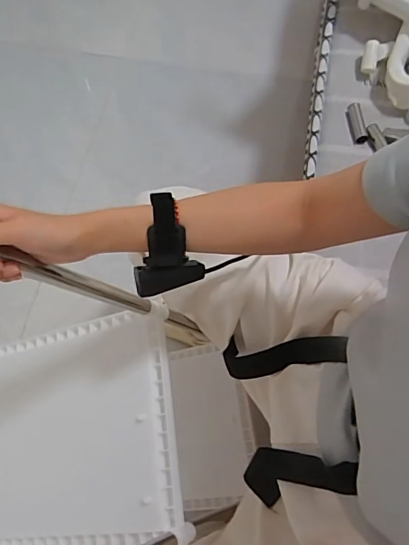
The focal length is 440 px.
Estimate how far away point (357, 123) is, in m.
0.782
